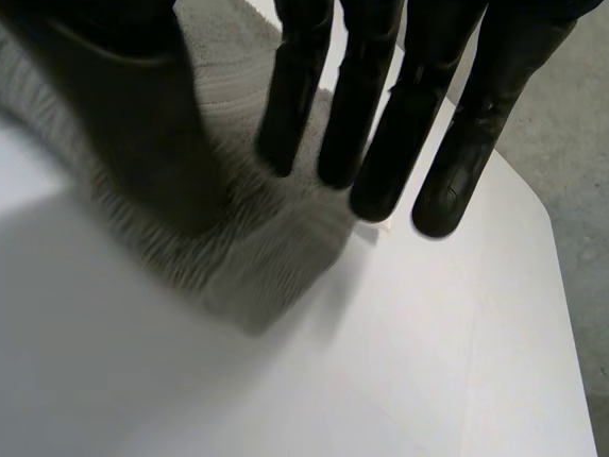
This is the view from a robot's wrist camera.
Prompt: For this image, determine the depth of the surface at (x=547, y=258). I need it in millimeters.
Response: 456 mm.

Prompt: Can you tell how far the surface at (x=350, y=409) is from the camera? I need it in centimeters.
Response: 16.9 cm.

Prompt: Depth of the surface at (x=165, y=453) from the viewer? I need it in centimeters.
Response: 12.0 cm.

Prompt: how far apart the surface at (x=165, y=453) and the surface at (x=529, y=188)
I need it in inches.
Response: 24.7 in.

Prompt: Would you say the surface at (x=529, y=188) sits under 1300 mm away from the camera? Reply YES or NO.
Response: YES.

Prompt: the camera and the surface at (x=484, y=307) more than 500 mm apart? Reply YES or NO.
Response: NO.

